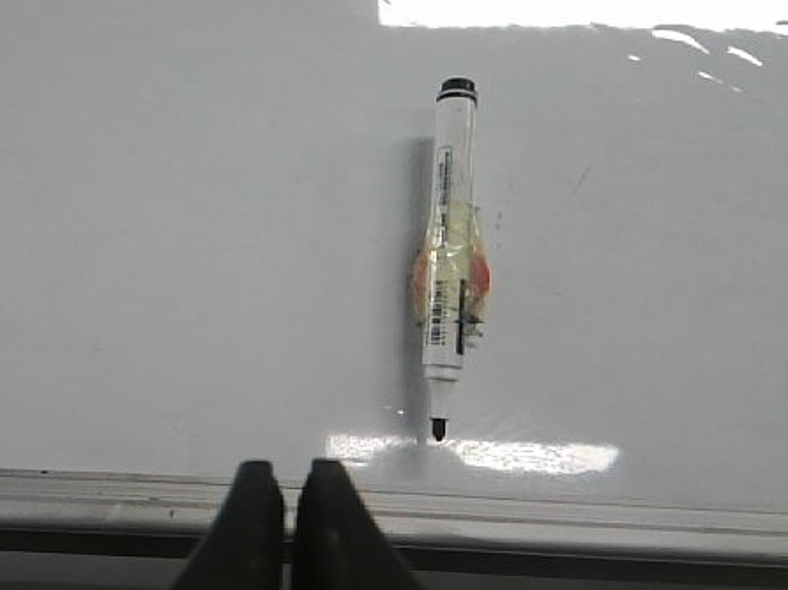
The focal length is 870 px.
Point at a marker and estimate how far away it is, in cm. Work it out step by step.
Position in the image: (453, 271)
Edge pixels: (417, 258), (484, 258)
Span in the image = 484 - 417 = 67 px
True span ≈ 2.6 cm
Depth = focal length * true span / span in the image = 870 * 2.6 / 67 = 33.8 cm
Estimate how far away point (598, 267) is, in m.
0.345
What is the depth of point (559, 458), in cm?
32.6
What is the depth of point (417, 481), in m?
0.322
